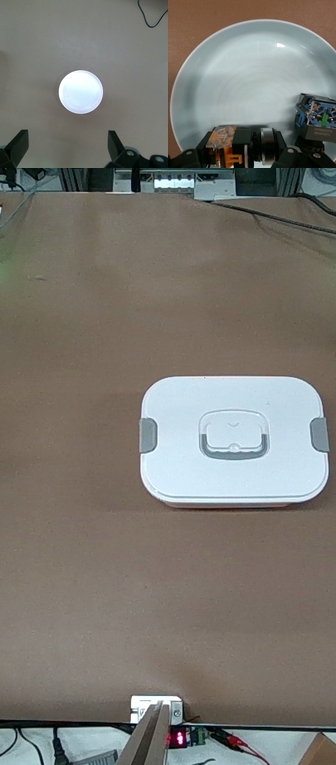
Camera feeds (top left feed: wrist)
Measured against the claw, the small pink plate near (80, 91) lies right.
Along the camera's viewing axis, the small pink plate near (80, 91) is 22.7 inches out.
